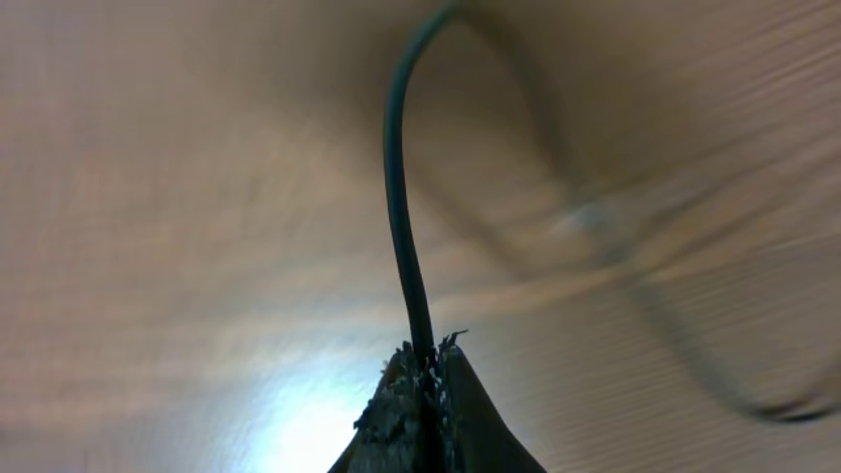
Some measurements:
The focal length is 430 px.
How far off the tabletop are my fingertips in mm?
115 mm
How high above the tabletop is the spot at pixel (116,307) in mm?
0 mm
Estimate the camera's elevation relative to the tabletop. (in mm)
208 mm
